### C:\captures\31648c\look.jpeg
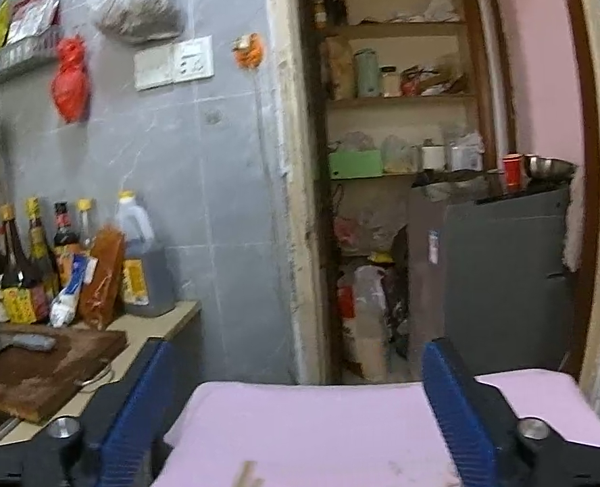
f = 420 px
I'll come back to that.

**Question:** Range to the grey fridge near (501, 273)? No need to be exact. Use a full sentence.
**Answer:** By my estimate, the grey fridge near (501, 273) is 114 cm from the camera.

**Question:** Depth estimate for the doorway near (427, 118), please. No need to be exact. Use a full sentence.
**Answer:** Relative to the camera, the doorway near (427, 118) sits at a depth of 202 cm.

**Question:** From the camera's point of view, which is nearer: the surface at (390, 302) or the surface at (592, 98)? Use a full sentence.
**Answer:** In the depth comparison of the surface at (390, 302) and the surface at (592, 98), the closer one is the surface at (592, 98).

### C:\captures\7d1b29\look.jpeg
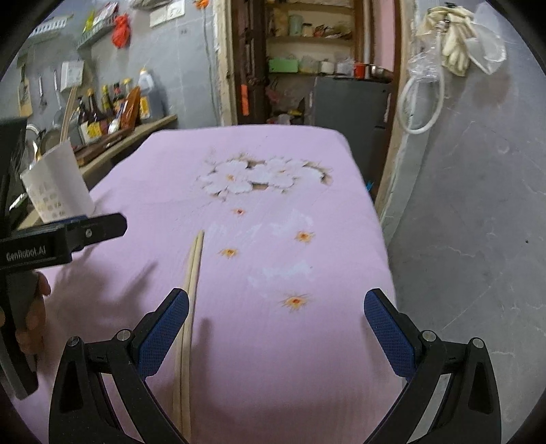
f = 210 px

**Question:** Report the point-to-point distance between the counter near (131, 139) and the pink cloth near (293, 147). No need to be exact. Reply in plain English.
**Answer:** Straight-line distance, the counter near (131, 139) to the pink cloth near (293, 147): 55 cm.

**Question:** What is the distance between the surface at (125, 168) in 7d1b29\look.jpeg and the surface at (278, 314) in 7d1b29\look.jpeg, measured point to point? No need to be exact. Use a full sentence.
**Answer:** The distance of the surface at (125, 168) in 7d1b29\look.jpeg from the surface at (278, 314) in 7d1b29\look.jpeg is about 41 cm.

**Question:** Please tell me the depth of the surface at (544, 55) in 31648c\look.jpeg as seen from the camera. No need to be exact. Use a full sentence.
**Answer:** The surface at (544, 55) in 31648c\look.jpeg has a depth from the camera of 123 cm.

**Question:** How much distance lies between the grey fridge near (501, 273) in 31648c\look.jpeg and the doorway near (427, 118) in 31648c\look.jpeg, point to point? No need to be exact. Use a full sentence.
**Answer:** In the real scene, the grey fridge near (501, 273) in 31648c\look.jpeg and the doorway near (427, 118) in 31648c\look.jpeg are separated by 115 cm, point to point.

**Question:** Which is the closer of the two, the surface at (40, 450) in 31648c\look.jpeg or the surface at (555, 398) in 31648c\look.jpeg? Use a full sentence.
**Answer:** Depth-wise, of the surface at (40, 450) in 31648c\look.jpeg and the surface at (555, 398) in 31648c\look.jpeg, the nearer is the surface at (40, 450) in 31648c\look.jpeg.

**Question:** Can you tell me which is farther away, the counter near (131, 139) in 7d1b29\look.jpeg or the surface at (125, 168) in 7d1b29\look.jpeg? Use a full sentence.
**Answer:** Of the counter near (131, 139) in 7d1b29\look.jpeg and the surface at (125, 168) in 7d1b29\look.jpeg, the one farther from the camera is the counter near (131, 139) in 7d1b29\look.jpeg.

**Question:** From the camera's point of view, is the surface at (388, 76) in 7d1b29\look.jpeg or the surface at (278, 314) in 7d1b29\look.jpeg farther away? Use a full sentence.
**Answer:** Measured from the camera, the farther of the surface at (278, 314) in 7d1b29\look.jpeg and the surface at (388, 76) in 7d1b29\look.jpeg is the surface at (388, 76) in 7d1b29\look.jpeg.

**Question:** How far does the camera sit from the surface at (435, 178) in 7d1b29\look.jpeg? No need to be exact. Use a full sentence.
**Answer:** The surface at (435, 178) in 7d1b29\look.jpeg has a depth from the camera of 60 cm.

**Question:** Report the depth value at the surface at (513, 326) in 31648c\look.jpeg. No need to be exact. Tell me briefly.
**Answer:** The depth of the surface at (513, 326) in 31648c\look.jpeg is 118 cm.

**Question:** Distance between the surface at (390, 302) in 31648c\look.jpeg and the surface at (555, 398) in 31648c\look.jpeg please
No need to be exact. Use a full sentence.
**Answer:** The estimated distance from the surface at (555, 398) in 31648c\look.jpeg to the surface at (390, 302) in 31648c\look.jpeg is 141 cm.

